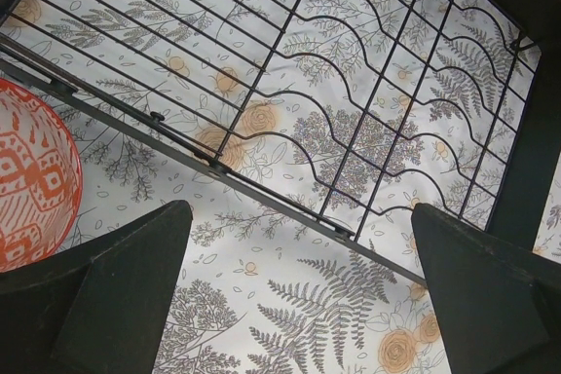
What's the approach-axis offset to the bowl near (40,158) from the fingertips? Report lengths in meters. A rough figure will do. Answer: Estimated 0.07 meters.
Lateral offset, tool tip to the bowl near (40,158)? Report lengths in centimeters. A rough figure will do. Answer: 16 centimeters left, roughly.
